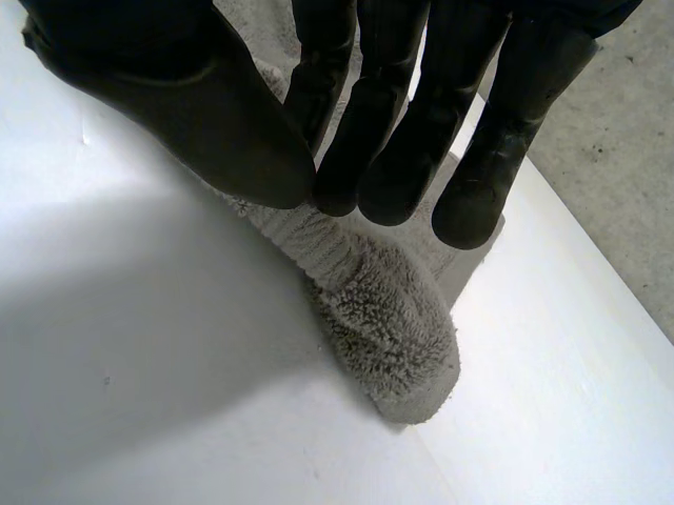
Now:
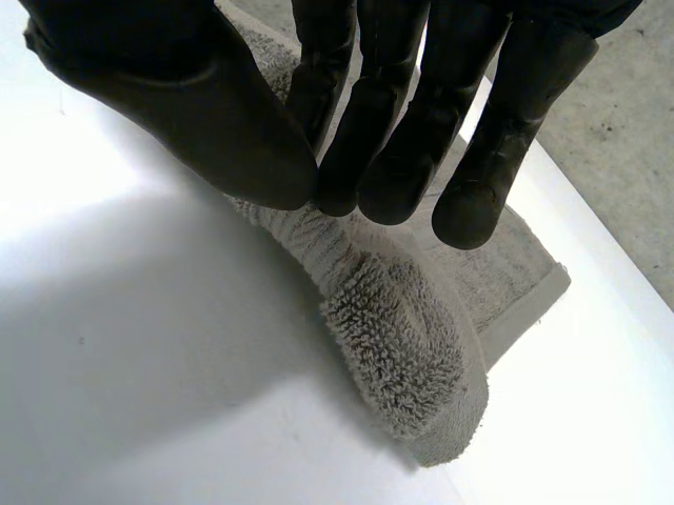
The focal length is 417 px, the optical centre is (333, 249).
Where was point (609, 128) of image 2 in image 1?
[600, 150]
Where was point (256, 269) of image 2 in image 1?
[274, 300]
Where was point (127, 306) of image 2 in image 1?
[152, 343]
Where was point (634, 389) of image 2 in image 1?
[630, 411]
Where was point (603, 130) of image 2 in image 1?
[595, 152]
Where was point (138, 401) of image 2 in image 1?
[165, 442]
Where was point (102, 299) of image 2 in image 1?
[127, 336]
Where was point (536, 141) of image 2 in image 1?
[530, 159]
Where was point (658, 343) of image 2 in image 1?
[650, 363]
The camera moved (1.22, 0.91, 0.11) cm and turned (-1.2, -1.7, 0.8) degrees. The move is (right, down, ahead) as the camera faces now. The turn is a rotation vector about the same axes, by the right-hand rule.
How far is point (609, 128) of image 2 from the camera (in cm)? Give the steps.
In image 1: (600, 150)
Lens distortion: small
Without the rotation = (600, 150) rotated by (1.2, 1.7, -0.8) degrees = (618, 135)
Shift in x = 618 - 609 = 9 px, too small to triangulate
Depth ≈ 55.5 cm
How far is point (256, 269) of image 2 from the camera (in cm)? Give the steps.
In image 1: (274, 300)
Lens distortion: small
Without the rotation = (274, 300) rotated by (1.2, 1.7, -0.8) degrees = (287, 292)
Shift in x = 287 - 256 = 31 px
Pixels from centre = 287 - 333 = -46 px
Depth = (focal length × move right - pixels from centre × move ahead) / shift = (417 × 1.22 - (-46) × 0.11) / 31 = (508.74 - (-5.06)) / 31 = 513.8 / 31 = 16.6 cm
